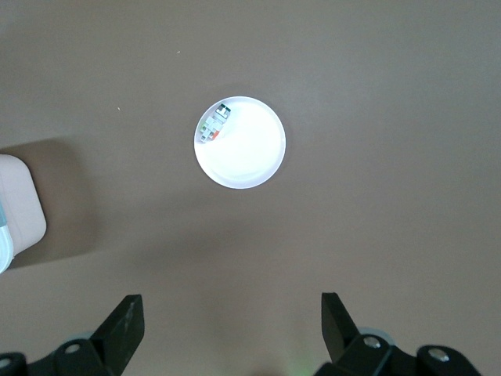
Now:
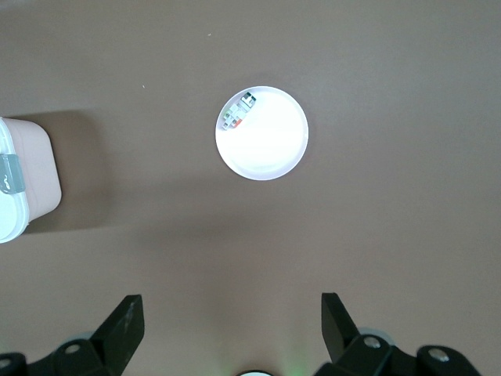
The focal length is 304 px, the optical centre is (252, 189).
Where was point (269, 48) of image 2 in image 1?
[238, 60]
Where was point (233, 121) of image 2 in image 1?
[210, 133]
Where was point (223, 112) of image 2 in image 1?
[200, 125]
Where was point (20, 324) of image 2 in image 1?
hidden
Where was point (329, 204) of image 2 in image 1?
[314, 204]
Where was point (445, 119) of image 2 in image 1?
[415, 110]
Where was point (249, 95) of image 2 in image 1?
[223, 107]
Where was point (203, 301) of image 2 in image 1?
[200, 316]
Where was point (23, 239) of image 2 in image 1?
[10, 274]
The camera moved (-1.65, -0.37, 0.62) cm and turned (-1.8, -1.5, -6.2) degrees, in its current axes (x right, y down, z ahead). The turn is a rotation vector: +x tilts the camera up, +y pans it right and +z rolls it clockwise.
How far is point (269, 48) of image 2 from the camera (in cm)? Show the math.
In image 1: (238, 60)
Lens distortion: small
With the camera's turn undone = (238, 60) rotated by (1.8, 1.5, 6.2) degrees = (261, 48)
Shift in x = 261 − 269 = -8 px, too small to triangulate
Depth ≈ 58.5 cm
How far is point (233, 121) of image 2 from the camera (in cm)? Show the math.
In image 1: (210, 133)
Lens distortion: small
With the camera's turn undone = (210, 133) rotated by (1.8, 1.5, 6.2) degrees = (225, 119)
Shift in x = 225 − 233 = -8 px, too small to triangulate
Depth ≈ 58.4 cm
